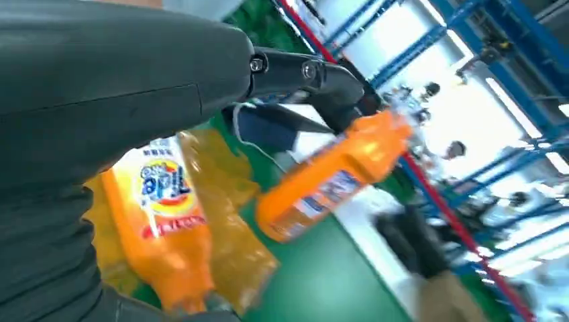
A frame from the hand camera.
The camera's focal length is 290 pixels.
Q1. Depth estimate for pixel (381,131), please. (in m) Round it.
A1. 0.45

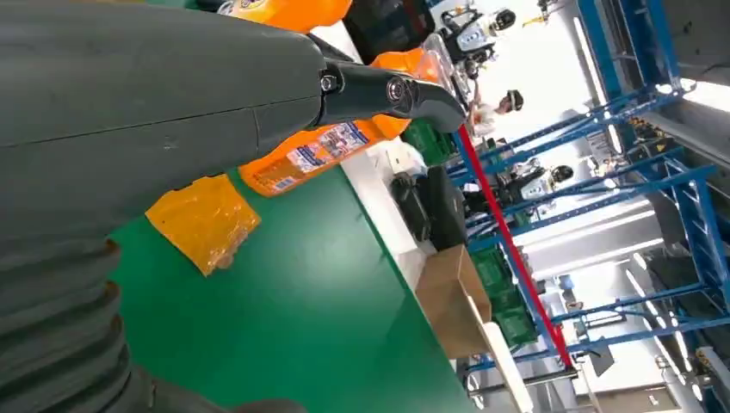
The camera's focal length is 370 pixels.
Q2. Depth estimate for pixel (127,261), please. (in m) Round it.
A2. 0.34

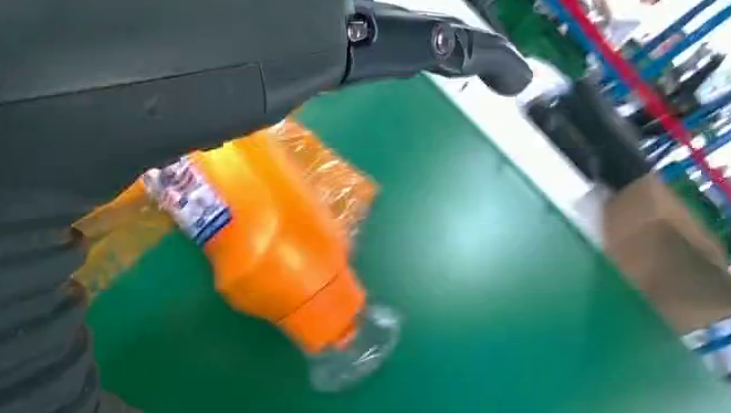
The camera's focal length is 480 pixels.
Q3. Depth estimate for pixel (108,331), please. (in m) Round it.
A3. 0.26

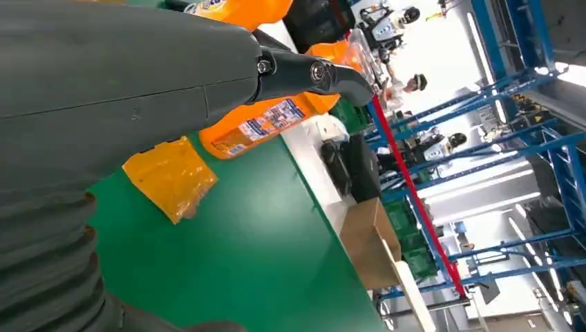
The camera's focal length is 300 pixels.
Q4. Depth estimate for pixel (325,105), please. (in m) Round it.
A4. 0.45

